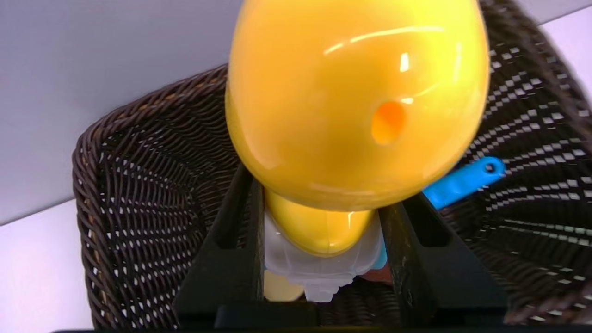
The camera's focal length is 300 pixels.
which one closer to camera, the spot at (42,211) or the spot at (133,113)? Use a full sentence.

Looking at the spot at (42,211) and the spot at (133,113), what sits nearer the lens is the spot at (133,113).

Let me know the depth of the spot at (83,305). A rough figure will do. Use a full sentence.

From the lens, the spot at (83,305) is about 28 cm away.

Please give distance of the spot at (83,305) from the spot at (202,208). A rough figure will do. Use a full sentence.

A straight line from the spot at (83,305) to the spot at (202,208) would be 15 cm long.

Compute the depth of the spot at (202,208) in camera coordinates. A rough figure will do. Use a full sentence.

The range from the camera to the spot at (202,208) is 27 cm.

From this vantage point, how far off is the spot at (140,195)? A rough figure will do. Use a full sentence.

The distance between the lens and the spot at (140,195) is 22 cm.

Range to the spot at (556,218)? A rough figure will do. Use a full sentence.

Along the camera's viewing axis, the spot at (556,218) is 18 cm out.

